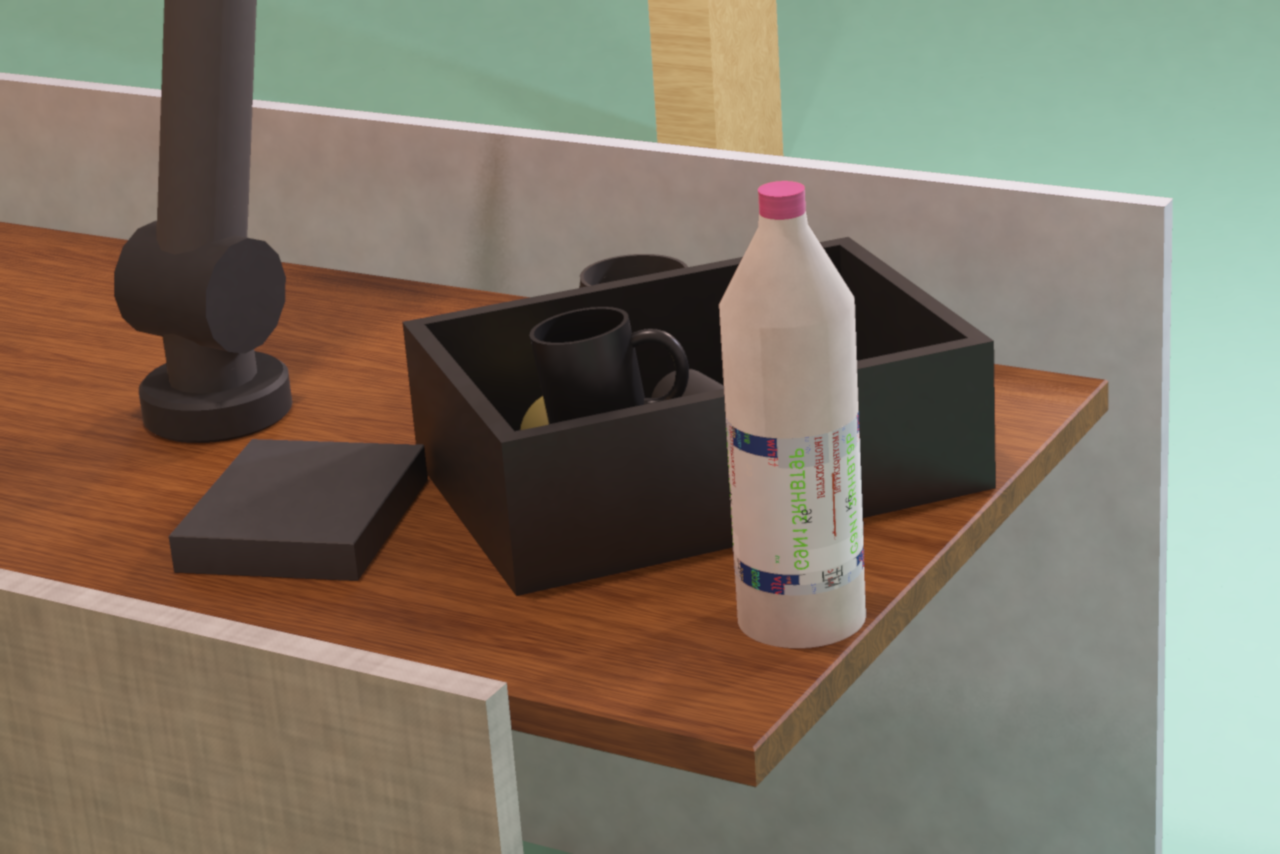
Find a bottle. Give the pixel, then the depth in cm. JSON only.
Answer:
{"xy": [793, 433], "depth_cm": 171.3}

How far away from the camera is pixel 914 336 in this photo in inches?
80.22

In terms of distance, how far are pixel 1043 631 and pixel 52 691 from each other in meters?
1.146

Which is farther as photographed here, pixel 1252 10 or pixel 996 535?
pixel 1252 10

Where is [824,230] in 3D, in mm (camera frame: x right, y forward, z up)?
(165, 2363, 176)

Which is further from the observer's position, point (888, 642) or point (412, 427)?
point (412, 427)

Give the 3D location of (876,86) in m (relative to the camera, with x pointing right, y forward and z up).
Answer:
(0.479, 5.331, 0.689)

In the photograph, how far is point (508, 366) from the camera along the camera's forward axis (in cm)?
208.1

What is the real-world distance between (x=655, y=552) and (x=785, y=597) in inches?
6.47

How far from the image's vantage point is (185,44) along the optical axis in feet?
6.868

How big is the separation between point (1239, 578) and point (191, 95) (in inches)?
66.37

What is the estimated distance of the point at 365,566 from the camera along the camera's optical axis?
1.926 meters

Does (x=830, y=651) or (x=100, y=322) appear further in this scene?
(x=100, y=322)

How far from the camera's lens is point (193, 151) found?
210.9 centimetres

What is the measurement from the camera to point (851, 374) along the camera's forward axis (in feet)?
5.650

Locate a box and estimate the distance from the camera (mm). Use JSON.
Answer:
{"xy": [300, 510], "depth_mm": 1956}

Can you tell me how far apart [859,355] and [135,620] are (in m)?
0.853

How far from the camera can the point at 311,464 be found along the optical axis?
2032mm

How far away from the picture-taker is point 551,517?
186.0 cm
